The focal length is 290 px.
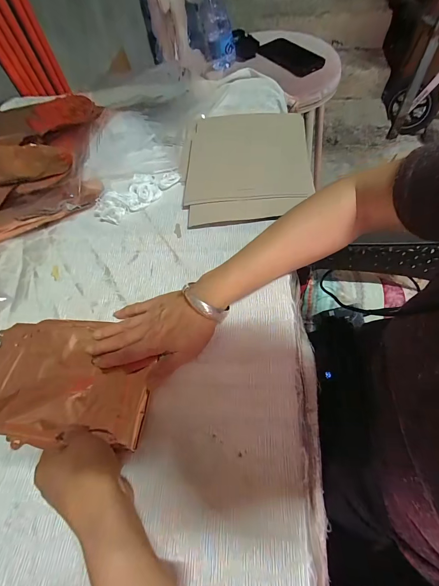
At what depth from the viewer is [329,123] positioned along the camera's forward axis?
147.3cm

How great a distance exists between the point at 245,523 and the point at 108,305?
0.961 feet

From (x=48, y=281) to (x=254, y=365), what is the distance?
0.319 metres

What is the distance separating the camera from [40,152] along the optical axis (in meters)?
0.525

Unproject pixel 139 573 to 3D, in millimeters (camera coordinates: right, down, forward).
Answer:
(-51, 182, 195)

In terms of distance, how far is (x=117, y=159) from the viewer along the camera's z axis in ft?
1.646

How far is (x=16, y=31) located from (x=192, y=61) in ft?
1.343

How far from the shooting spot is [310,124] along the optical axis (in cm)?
66.9

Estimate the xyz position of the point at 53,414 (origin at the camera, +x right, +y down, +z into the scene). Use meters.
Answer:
(-0.179, 0.131, 0.327)

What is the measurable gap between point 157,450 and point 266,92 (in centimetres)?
63.2

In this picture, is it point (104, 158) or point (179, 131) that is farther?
point (179, 131)

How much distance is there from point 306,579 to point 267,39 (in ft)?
3.113

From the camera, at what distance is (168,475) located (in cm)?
28.8

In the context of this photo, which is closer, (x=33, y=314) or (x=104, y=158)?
(x=33, y=314)

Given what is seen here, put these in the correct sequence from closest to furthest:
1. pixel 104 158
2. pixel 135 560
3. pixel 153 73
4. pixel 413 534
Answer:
pixel 135 560
pixel 413 534
pixel 104 158
pixel 153 73

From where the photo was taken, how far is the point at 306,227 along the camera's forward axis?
1.083 ft

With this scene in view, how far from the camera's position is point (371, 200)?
310 mm

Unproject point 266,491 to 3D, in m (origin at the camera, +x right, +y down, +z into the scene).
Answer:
(0.045, 0.184, 0.271)

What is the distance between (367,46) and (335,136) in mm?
411

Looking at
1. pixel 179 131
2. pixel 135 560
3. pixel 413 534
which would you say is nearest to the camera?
pixel 135 560

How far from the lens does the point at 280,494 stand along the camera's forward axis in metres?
0.267

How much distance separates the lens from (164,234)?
0.445 metres

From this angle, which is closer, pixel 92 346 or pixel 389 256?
pixel 92 346
